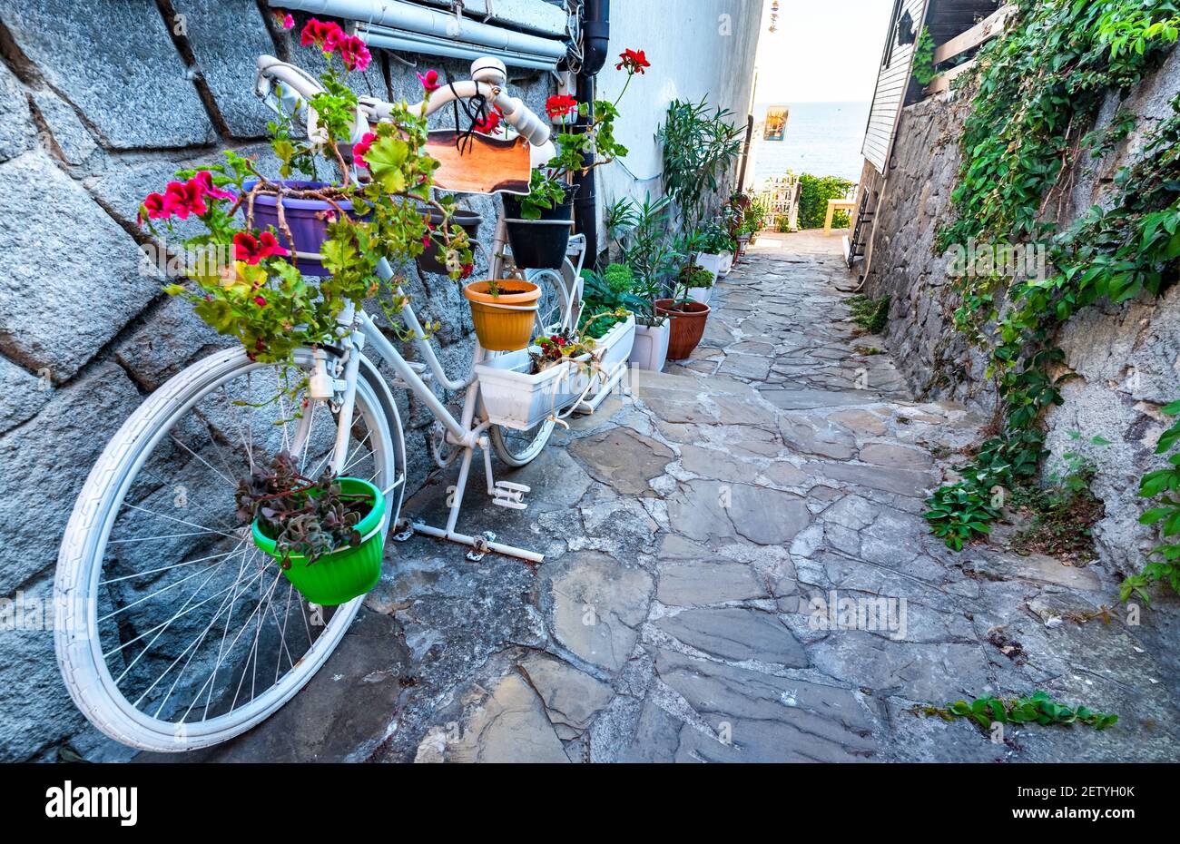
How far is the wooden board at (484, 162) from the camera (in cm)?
184.1
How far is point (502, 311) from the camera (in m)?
1.998
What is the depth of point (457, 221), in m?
1.903
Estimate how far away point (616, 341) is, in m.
3.070
